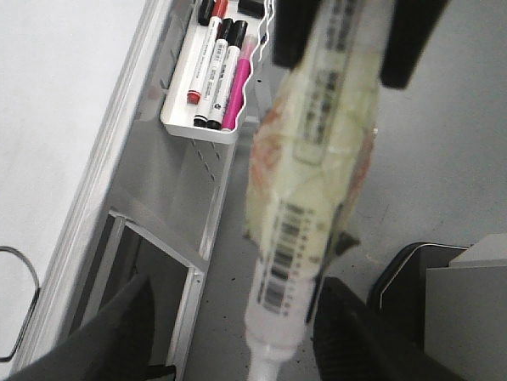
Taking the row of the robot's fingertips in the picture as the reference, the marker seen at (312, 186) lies above it.
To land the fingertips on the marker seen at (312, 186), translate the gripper 16 millimeters right, 42 millimeters up and 18 millimeters back.
